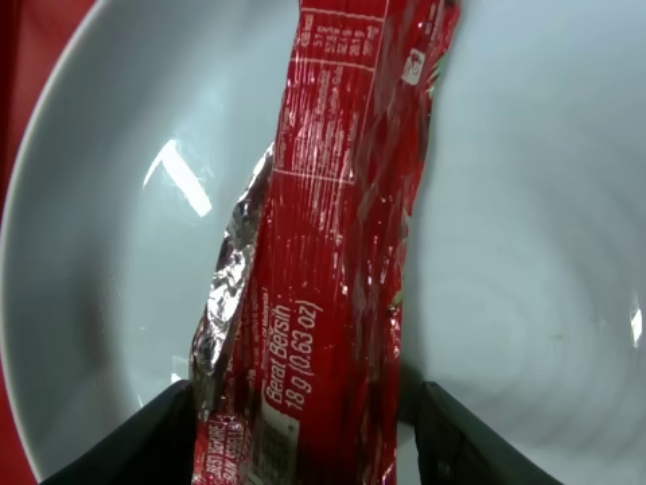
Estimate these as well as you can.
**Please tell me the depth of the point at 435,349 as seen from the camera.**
The depth is 0.095 metres.

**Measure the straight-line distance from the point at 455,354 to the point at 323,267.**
Around 0.041 metres.

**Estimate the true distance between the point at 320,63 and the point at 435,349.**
About 0.062 metres.

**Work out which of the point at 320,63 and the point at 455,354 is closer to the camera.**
The point at 320,63, I think.

